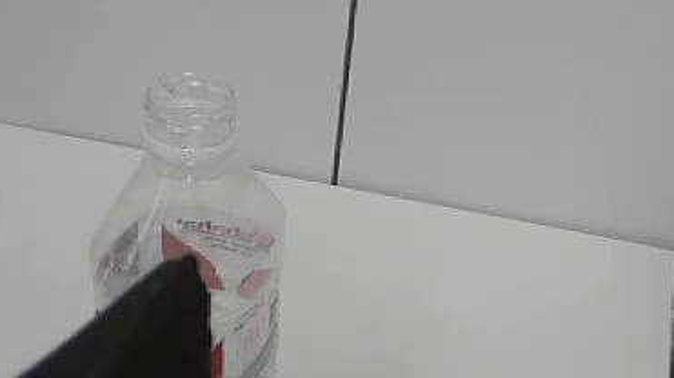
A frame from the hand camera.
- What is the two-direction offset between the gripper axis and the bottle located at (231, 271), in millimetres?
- Left: 69 mm and down: 100 mm
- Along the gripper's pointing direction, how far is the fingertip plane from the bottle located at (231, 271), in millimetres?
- Around 162 mm
